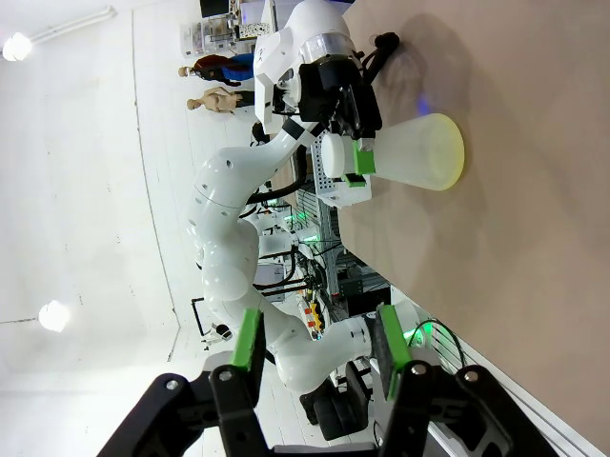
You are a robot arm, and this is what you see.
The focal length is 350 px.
- foreground pick, the point at column 301, row 57 vs the point at column 554, row 315: point at column 554, row 315
- the point at column 481, row 358 / the point at column 301, row 57 distance (metres): 0.65
- the point at column 95, row 286 to the point at column 554, row 315 dist (metres): 5.25
- distance camera to the point at column 70, row 349 (metres): 3.96
- the point at column 481, row 358 depth (metres): 0.62
- estimated depth of the point at column 95, row 286 (metres): 4.30
- the point at column 87, row 408 observed depth (metres): 3.03
- Euclidean the point at column 70, row 349–the point at column 140, row 78 (metres): 3.95
